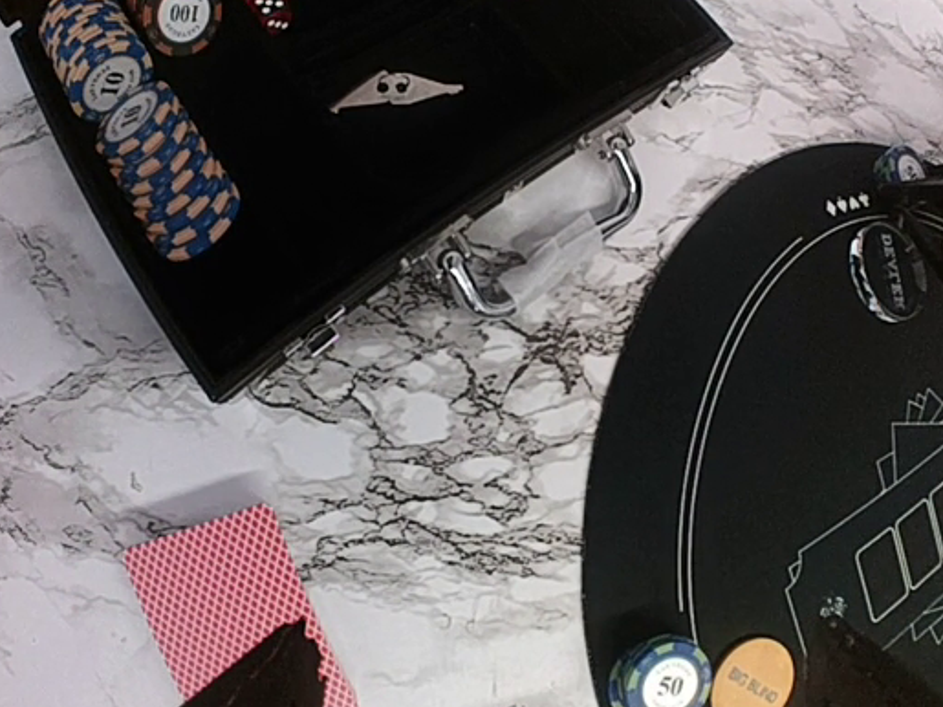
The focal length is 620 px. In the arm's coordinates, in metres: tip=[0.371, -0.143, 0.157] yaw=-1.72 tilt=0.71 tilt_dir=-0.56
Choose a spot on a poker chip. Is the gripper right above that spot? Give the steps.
Poker chip: at (94, 48)
Where the gripper would land: (440, 551)
Gap right in the image ≈ -0.159 m
Gap up in the image ≈ 0.188 m
Image right, in the arm's axes = (cos(yaw), sin(yaw)) = (cos(-1.72), sin(-1.72)) = (-0.149, -0.989)
Image up, in the arm's axes = (-sin(yaw), cos(yaw)) = (0.989, -0.149)
Move = gap right × image right + gap up × image up = -0.159 × (-0.149, -0.989) + 0.188 × (0.989, -0.149) = (0.210, 0.129) m
Target = tip + move = (0.371, -0.143) + (0.210, 0.129) = (0.581, -0.014) m
Length of the move = √(0.210² + 0.129²) = 0.246 m
Lined up (within 0.02 m)? 0.246 ≥ 0.02, so no
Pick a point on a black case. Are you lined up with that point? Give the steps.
Black case: at (350, 191)
Where the gripper would land: (440, 551)
Gap right in the image ≈ -0.042 m
Gap up in the image ≈ 0.138 m
Image right, in the arm's axes = (cos(yaw), sin(yaw)) = (cos(-1.72), sin(-1.72)) = (-0.149, -0.989)
Image up, in the arm's axes = (-sin(yaw), cos(yaw)) = (0.989, -0.149)
Move = gap right × image right + gap up × image up = -0.042 × (-0.149, -0.989) + 0.138 × (0.989, -0.149) = (0.143, 0.021) m
Target = tip + move = (0.371, -0.143) + (0.143, 0.021) = (0.514, -0.122) m
Length of the move = √(0.143² + 0.021²) = 0.145 m
Lined up (within 0.02 m)? 0.145 ≥ 0.02, so no
